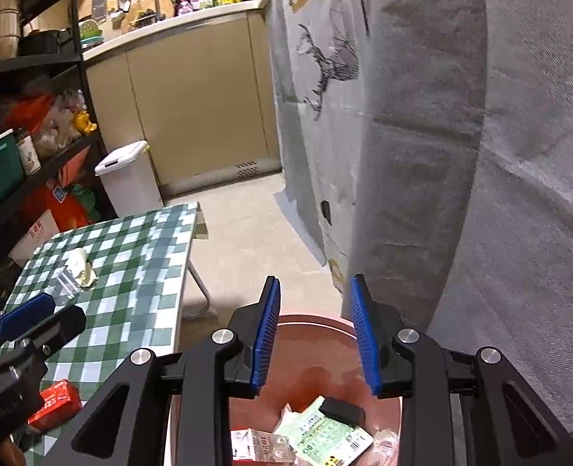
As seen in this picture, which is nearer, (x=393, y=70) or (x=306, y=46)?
(x=393, y=70)

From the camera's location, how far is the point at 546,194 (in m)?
0.10

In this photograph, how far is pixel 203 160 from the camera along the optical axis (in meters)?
1.22

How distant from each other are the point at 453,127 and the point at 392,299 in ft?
0.65

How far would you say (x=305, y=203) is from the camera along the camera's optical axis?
2.663 ft

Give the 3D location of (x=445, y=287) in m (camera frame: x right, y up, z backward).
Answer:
(0.154, -0.055, -0.236)

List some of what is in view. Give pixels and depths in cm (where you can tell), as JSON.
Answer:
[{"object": "crumpled pale wrapper", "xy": [81, 267], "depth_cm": 36.6}, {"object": "white-and-red carton", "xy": [260, 446], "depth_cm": 28.2}, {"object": "pink bin", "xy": [314, 321], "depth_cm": 33.2}, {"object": "green-checked table", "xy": [133, 264], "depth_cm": 40.7}, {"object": "green-and-white packet", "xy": [330, 439], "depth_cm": 33.3}, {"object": "red packet", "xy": [56, 403]}]

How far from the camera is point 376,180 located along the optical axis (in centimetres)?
24.0

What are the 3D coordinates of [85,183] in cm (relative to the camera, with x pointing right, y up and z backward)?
(-91.8, 20.2, -100.3)

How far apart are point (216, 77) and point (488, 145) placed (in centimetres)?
113.5

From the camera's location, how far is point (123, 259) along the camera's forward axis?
1.395ft

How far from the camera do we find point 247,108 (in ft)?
3.67

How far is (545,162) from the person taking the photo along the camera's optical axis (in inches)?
3.97

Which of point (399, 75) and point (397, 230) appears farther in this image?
point (397, 230)

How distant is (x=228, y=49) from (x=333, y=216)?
0.89m

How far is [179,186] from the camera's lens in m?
1.26

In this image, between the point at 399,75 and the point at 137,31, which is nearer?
the point at 399,75

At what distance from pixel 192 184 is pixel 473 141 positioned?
1277 mm
